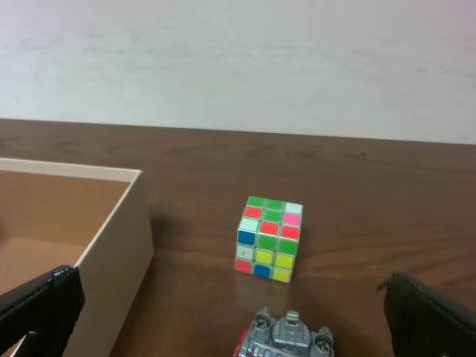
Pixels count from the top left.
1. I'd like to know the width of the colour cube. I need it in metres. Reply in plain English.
I'd say 0.054 m.
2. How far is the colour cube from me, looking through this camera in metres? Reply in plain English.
I'd estimate 0.284 m.
